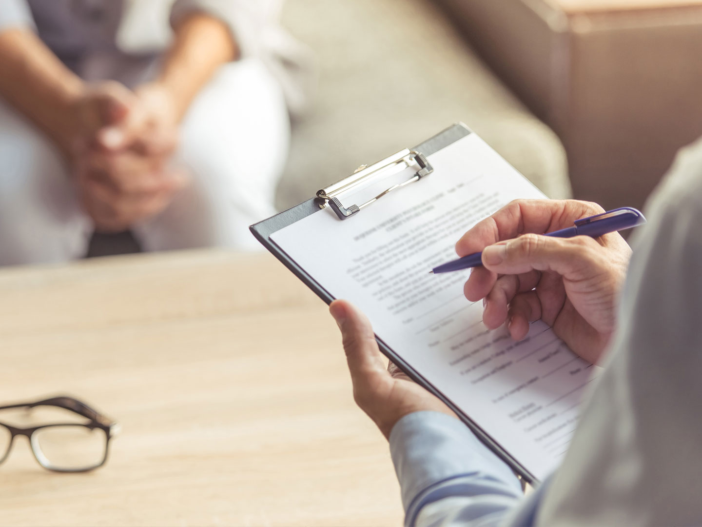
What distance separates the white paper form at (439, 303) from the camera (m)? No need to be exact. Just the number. 0.89
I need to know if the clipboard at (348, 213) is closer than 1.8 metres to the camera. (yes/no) Yes
